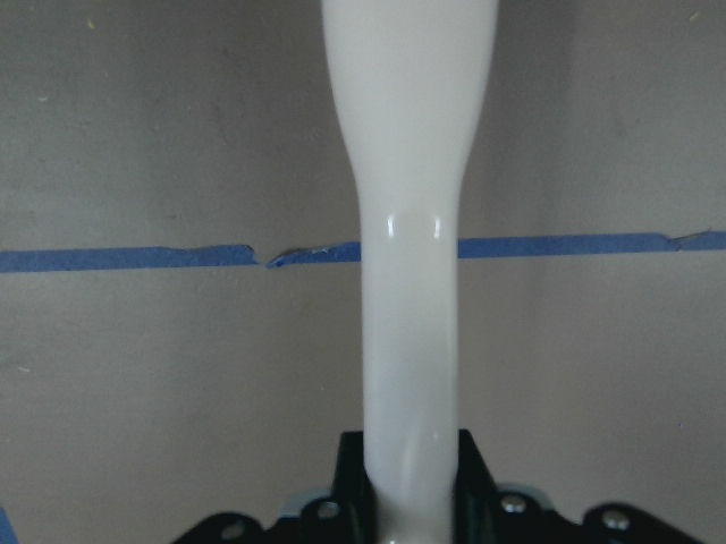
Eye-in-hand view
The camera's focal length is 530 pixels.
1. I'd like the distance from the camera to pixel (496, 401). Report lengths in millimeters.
280 mm
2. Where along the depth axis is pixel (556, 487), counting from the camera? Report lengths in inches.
12.4 in
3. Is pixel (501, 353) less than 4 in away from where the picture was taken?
No
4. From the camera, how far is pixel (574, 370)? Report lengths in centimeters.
27.4 cm
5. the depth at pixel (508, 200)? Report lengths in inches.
8.9 in
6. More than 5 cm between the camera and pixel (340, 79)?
Yes
